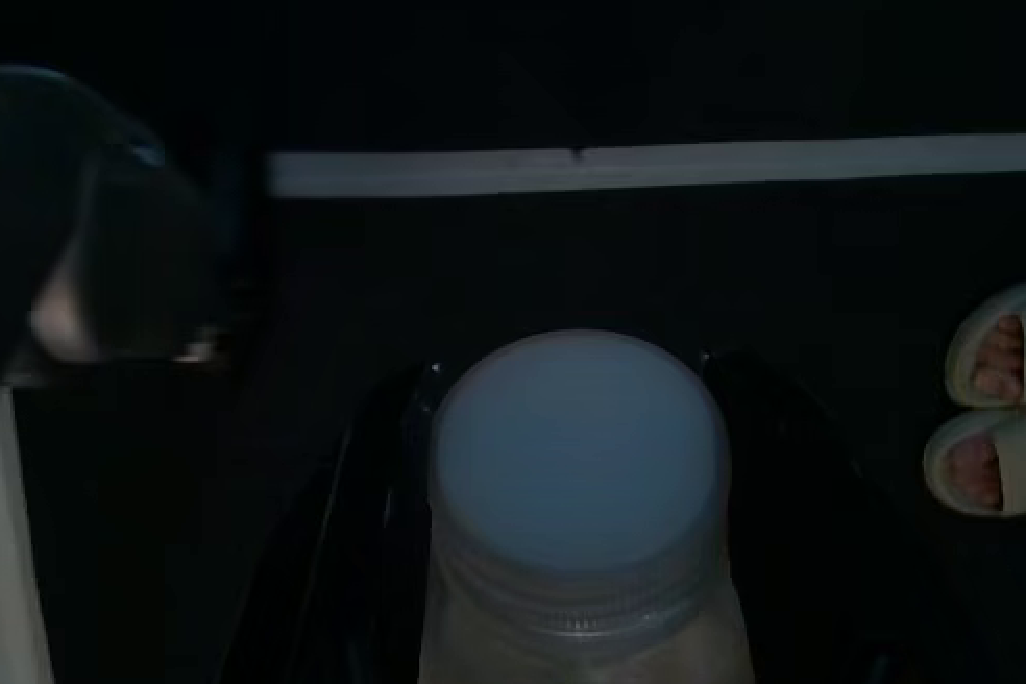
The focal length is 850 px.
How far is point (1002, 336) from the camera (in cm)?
57.2
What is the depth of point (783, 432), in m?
0.08
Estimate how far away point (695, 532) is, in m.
0.08
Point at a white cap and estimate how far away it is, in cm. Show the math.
Location: (580, 476)
Opposite edges: (434, 453), (726, 453)
Size in the image = 726 − 434 = 292 px
Real size ≈ 2.9 cm
Depth = focal length × real size ÷ size in the image = 850 × 2.9 ÷ 292 = 8.4 cm
